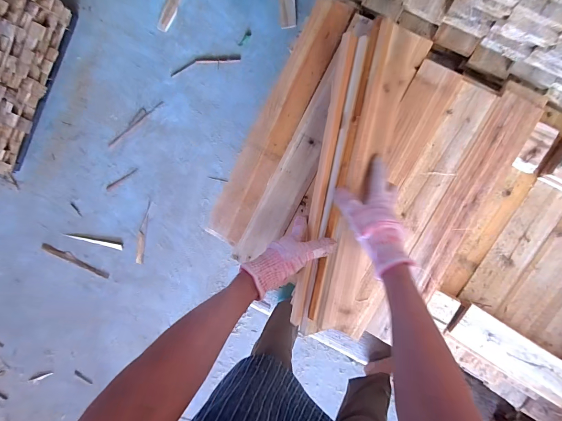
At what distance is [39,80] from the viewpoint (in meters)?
1.498

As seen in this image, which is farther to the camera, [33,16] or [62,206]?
[62,206]

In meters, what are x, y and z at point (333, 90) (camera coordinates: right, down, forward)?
(0.086, -0.197, 0.466)

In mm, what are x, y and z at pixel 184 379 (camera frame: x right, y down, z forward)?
(-105, 185, 333)

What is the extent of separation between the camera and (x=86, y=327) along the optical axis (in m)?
1.882

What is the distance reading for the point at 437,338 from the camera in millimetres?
339

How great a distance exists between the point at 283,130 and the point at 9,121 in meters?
1.673

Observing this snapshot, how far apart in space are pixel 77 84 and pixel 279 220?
1669 mm

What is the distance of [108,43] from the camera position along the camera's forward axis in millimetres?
1565

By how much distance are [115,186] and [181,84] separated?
2.213 ft

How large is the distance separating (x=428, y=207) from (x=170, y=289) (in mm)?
1554

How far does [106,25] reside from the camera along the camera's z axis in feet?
5.049

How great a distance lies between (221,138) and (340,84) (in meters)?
1.166

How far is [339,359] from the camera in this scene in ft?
4.976

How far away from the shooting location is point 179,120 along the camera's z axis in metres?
1.553

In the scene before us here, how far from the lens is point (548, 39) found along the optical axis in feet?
1.269

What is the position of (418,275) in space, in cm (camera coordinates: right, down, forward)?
(24.8, 11.5, 52.4)

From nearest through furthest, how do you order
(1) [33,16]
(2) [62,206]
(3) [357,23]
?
(3) [357,23] < (1) [33,16] < (2) [62,206]

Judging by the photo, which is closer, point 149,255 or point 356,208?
point 356,208

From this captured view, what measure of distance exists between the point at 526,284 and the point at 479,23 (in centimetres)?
47.3

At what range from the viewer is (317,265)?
1.615 ft

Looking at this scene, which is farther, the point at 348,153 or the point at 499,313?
the point at 499,313

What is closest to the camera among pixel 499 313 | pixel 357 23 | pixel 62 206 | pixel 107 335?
pixel 357 23
